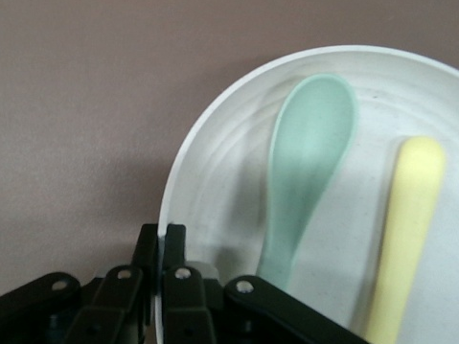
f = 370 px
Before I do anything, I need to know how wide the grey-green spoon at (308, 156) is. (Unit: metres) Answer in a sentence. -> The grey-green spoon at (308, 156) is approximately 0.031 m in width.
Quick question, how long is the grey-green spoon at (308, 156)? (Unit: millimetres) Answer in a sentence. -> The length of the grey-green spoon at (308, 156) is about 90 mm.
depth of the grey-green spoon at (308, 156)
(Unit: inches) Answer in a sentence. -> The camera is separated from the grey-green spoon at (308, 156) by 7.2 in.
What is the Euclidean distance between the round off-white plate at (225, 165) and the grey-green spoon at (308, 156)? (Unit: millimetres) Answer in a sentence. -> The distance from the round off-white plate at (225, 165) to the grey-green spoon at (308, 156) is 41 mm.
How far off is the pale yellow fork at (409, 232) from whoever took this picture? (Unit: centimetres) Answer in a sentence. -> From where the picture was taken, the pale yellow fork at (409, 232) is about 17.7 cm away.
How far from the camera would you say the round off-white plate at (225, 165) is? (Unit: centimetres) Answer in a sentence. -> Relative to the camera, the round off-white plate at (225, 165) sits at a depth of 18.1 cm.
